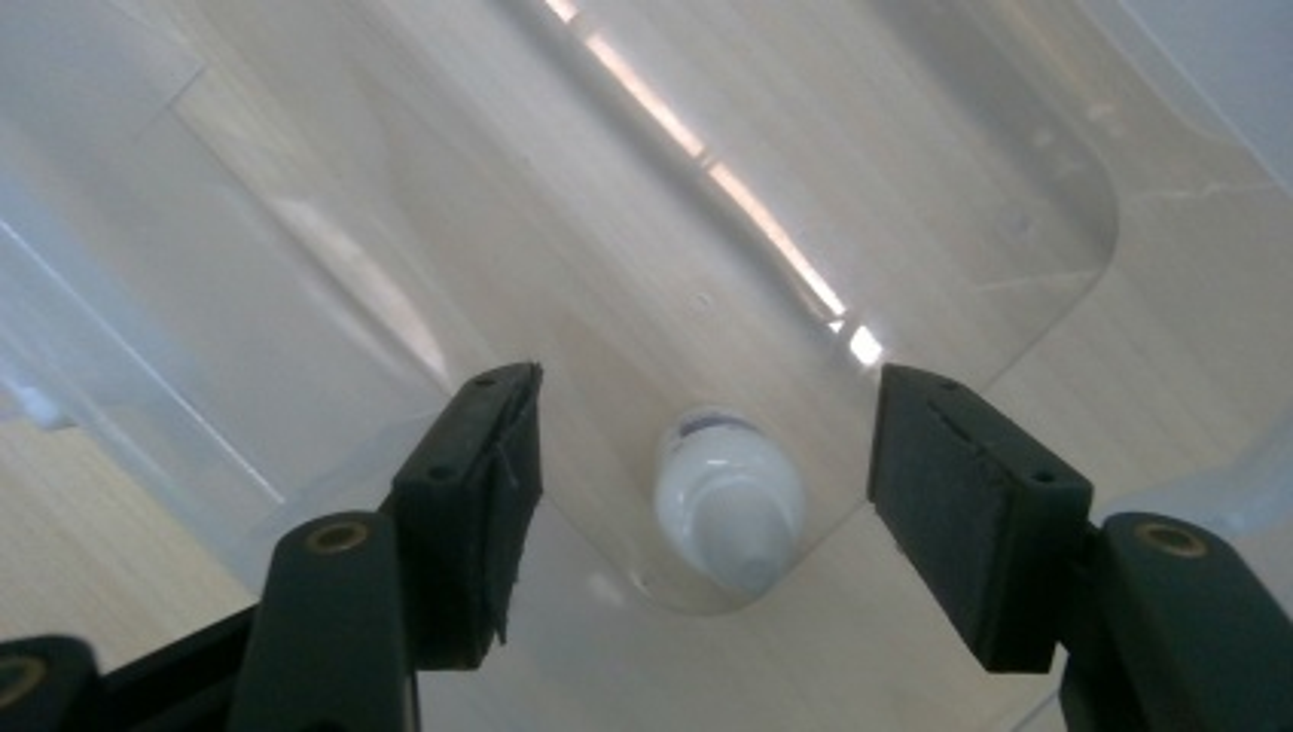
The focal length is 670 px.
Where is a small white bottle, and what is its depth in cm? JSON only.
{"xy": [730, 489], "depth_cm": 12.5}
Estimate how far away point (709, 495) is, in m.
0.127
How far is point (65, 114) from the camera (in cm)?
18.0
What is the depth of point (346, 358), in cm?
18.6
